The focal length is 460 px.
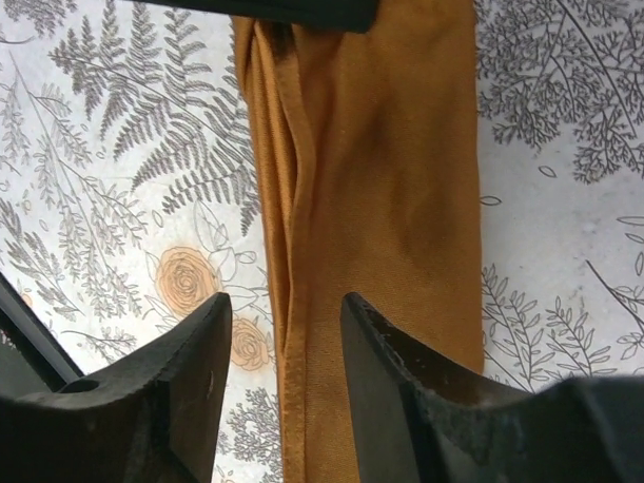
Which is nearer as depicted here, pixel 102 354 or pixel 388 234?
pixel 388 234

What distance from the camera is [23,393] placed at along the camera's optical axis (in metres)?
0.31

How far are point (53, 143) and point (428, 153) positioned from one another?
0.20m

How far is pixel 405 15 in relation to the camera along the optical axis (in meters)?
0.15

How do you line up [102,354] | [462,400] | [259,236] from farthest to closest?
[102,354], [259,236], [462,400]

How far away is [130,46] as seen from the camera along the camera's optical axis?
203 millimetres

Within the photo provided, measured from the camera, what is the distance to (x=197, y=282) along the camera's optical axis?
0.724ft

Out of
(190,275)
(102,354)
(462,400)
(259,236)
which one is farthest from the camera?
(102,354)

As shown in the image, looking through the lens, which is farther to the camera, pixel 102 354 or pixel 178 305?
pixel 102 354

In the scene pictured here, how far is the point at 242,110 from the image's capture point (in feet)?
0.62

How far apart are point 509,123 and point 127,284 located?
0.20m

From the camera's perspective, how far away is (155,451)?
6.6 centimetres

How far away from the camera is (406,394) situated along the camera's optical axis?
0.232 feet

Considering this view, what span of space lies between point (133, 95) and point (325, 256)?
123 mm

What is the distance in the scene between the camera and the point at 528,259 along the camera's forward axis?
161 millimetres

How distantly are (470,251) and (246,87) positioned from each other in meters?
0.10

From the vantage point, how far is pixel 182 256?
0.22 meters

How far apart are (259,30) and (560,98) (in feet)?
0.33

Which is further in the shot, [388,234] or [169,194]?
[169,194]

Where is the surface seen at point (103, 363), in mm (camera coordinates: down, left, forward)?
(74, 132, 265)

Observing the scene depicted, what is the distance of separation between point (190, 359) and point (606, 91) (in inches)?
5.52

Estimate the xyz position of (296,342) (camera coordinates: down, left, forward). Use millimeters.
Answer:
(39, 10, 174)

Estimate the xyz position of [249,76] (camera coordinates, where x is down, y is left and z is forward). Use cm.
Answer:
(-6.1, 2.7, 16.7)
